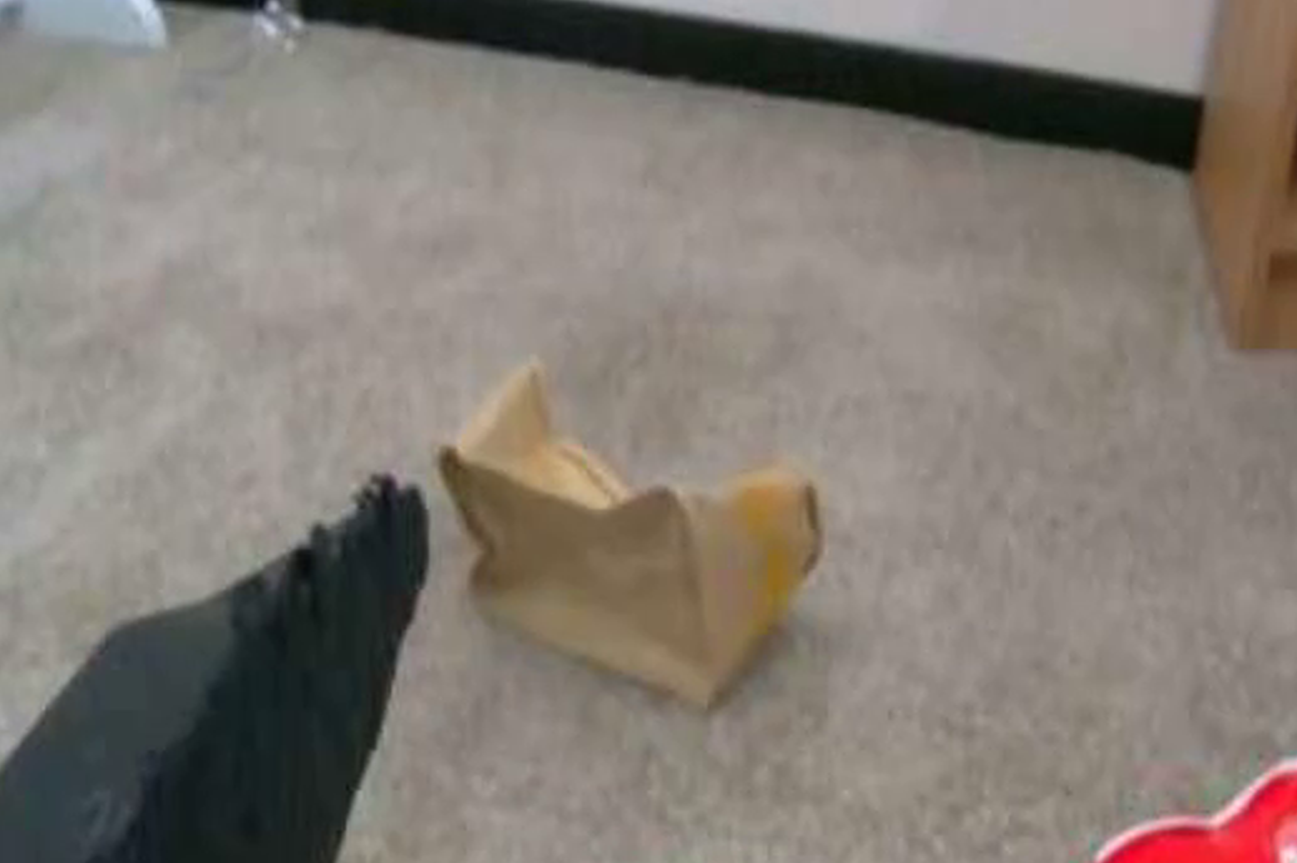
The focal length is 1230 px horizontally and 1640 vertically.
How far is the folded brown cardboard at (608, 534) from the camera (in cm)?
54.5
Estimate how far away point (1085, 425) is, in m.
0.80
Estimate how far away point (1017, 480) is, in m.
0.75
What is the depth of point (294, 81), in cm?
114.1
